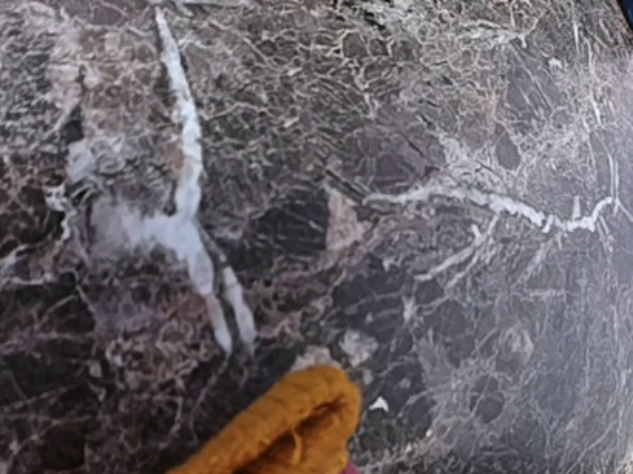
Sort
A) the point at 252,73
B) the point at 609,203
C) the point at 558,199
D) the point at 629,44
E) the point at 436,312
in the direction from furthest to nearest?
the point at 629,44 → the point at 609,203 → the point at 558,199 → the point at 436,312 → the point at 252,73

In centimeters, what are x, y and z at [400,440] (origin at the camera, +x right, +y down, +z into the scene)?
(2.2, 5.1, 12.6)

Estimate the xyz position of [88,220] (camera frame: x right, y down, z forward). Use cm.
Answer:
(-3.9, -0.3, 8.6)

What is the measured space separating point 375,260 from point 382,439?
4.4cm

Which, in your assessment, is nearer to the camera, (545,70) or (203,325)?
(203,325)

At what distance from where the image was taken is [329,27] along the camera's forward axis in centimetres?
12.9

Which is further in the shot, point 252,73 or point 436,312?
point 436,312

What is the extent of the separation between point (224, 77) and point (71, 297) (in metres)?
0.055

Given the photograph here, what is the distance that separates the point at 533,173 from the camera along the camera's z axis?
0.187 meters

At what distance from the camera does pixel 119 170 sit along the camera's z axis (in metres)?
0.090

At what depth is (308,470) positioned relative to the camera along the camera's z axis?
9.5cm

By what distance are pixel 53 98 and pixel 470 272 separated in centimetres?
11.9

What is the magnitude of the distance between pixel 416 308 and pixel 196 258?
62mm

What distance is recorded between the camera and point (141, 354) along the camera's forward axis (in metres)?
0.088

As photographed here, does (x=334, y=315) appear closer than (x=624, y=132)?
Yes

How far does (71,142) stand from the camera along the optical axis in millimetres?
85

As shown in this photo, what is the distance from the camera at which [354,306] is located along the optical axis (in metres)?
0.121

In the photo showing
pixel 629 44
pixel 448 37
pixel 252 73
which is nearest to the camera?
pixel 252 73

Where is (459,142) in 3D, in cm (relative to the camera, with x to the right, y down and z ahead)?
(4.4, -2.9, 15.7)

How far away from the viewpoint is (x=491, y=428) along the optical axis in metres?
0.152

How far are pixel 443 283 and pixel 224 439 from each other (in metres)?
0.078

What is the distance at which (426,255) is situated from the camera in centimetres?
14.0
